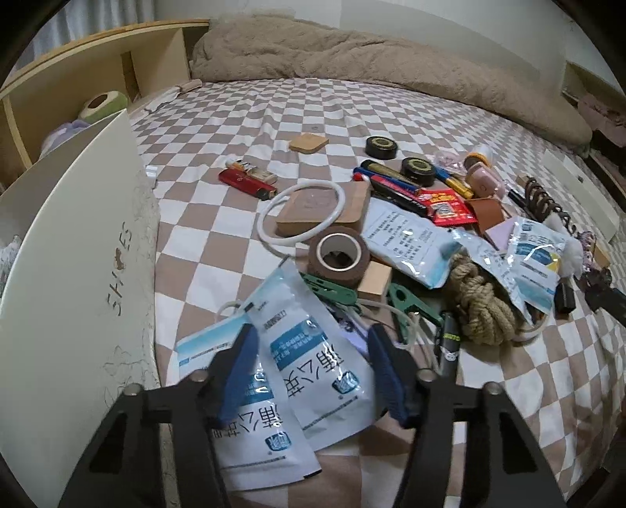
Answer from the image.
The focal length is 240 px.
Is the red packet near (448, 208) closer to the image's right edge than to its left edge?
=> yes
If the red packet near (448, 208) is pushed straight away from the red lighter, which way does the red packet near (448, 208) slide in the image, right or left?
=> right
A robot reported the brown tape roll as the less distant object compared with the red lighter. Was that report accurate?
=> yes
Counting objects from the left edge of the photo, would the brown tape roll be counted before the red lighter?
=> no
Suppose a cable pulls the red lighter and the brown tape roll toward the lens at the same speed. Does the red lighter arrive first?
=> no
